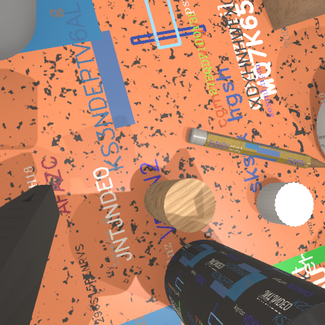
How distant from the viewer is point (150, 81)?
229 mm

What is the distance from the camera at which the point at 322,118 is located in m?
0.244

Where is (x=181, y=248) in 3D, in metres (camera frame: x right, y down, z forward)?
(0.012, 0.057, 0.219)

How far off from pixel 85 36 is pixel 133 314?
0.184m

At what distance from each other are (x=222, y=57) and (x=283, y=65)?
0.050 metres

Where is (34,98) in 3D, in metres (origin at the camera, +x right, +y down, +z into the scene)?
(-0.081, -0.040, 0.212)

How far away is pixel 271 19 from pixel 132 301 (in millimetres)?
225

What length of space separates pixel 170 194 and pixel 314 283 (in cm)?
15.5

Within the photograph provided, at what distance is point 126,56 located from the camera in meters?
0.227

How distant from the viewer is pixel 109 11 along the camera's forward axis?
227mm

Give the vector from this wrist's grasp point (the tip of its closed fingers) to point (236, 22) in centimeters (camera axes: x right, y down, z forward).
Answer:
(4.3, -11.6, 14.3)

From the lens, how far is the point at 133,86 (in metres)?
0.226

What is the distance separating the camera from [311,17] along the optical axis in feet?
0.839

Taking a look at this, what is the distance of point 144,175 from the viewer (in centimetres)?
22.4

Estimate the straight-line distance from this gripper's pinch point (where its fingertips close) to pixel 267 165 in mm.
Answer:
155

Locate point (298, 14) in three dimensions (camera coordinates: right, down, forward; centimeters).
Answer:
(9.6, -10.4, 23.3)

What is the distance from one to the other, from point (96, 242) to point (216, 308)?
0.102 meters

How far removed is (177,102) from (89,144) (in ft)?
0.218

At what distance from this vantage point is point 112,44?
225 millimetres

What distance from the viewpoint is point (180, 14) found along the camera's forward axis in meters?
0.237
